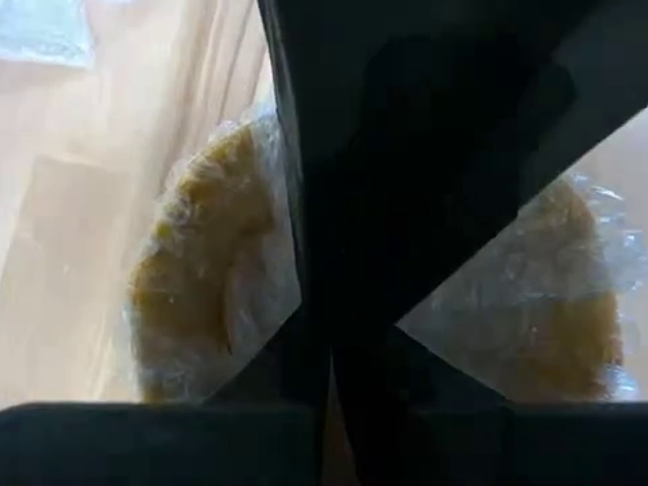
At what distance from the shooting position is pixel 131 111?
0.571 ft

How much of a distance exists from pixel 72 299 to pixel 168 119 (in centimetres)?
8.1

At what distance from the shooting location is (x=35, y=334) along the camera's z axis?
0.540 feet

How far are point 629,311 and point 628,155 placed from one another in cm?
6.0

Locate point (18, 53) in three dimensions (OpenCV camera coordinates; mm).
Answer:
(-129, -80, 176)

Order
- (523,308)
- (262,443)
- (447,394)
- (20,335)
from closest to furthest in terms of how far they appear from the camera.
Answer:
(262,443), (447,394), (523,308), (20,335)

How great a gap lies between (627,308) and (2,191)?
0.817ft

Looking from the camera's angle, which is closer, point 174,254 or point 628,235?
point 174,254

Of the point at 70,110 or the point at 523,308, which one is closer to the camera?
the point at 523,308

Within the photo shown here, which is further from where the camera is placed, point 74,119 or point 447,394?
point 74,119

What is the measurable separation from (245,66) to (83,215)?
8.9 cm

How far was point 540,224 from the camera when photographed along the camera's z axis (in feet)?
0.322

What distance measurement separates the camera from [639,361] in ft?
0.548

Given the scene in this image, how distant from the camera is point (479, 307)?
0.100 m

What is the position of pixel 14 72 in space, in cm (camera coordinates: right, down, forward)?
(-13.0, -7.2, 17.5)

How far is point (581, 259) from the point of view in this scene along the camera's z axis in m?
0.100

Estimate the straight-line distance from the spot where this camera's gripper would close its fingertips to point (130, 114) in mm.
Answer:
128

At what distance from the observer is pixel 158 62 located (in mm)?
176

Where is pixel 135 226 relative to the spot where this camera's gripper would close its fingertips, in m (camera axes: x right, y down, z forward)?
(-0.079, -0.026, 0.060)

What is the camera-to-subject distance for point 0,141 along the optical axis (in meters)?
0.172

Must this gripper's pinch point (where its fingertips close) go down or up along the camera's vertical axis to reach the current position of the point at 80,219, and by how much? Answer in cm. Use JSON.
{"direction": "up", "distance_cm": 2.8}

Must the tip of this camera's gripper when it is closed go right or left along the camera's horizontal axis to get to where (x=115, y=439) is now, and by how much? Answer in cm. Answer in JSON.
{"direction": "left", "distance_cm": 2.1}

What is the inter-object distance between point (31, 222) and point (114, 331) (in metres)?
0.056

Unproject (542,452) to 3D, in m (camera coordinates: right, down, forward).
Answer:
(0.018, 0.017, 0.037)

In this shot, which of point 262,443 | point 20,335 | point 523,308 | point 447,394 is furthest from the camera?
point 20,335

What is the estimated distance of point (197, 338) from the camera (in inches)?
4.08
